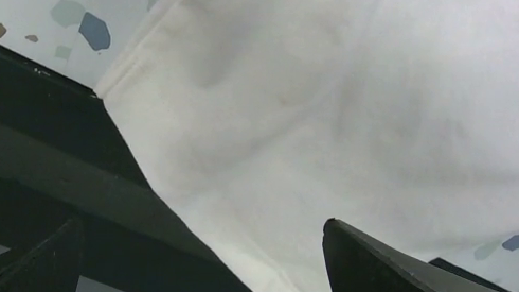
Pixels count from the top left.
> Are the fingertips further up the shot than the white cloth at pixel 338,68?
no
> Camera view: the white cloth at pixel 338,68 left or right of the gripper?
right
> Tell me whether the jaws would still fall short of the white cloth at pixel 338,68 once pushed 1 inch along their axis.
yes
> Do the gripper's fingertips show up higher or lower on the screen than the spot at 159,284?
higher
